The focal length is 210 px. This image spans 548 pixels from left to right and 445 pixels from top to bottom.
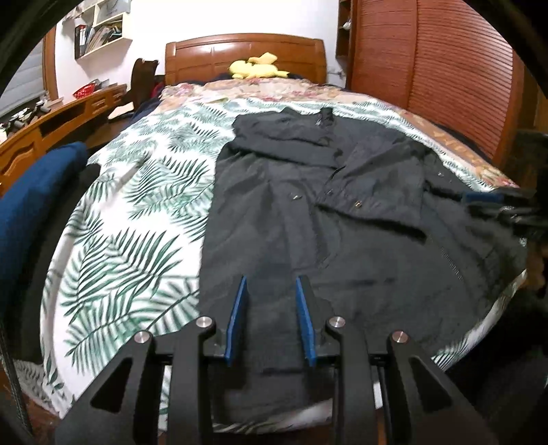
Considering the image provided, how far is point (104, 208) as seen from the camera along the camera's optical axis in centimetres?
23.9

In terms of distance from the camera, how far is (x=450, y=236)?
0.193 metres

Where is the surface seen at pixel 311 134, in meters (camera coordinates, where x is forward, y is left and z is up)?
(0.407, -0.084, 0.196)

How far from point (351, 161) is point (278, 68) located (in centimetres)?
174.4

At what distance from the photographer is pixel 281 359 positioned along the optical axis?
0.105 meters

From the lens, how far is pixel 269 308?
12.9 cm

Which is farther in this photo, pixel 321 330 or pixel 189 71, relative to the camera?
pixel 189 71

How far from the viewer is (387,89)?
1.045 m

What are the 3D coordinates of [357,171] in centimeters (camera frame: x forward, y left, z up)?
(27.3, -12.1, 8.0)

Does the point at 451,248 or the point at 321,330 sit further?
the point at 451,248

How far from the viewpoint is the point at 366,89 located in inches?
49.46

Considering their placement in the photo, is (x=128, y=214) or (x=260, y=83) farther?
(x=260, y=83)

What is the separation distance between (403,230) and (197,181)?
0.954 feet

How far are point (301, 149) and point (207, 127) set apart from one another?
0.304 metres

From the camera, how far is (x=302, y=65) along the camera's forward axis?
149.0cm

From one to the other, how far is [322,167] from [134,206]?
299 millimetres

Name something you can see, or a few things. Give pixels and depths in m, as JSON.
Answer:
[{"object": "yellow toy", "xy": [257, 68], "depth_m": 1.324}, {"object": "bed", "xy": [136, 205], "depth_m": 0.263}, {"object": "headboard", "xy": [245, 56], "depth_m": 1.353}]

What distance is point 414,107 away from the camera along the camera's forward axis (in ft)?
2.879
